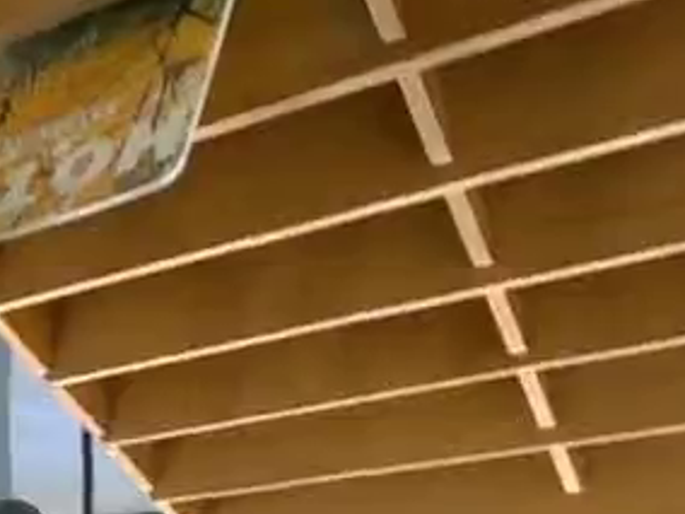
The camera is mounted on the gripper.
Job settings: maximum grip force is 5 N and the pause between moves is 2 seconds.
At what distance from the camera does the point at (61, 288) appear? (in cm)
20.6 cm
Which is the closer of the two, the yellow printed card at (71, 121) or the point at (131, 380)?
the yellow printed card at (71, 121)
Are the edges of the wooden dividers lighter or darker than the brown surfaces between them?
The edges of the dividers are lighter than the brown surfaces between them.
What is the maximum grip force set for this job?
The maximum grip force is 5 N.
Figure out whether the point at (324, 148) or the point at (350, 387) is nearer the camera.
the point at (324, 148)
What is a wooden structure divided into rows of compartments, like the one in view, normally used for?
Storing and sorting items
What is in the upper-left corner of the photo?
It is a printed card or sign with a rounded corner and a pale edge.
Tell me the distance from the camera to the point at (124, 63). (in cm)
15.6 cm
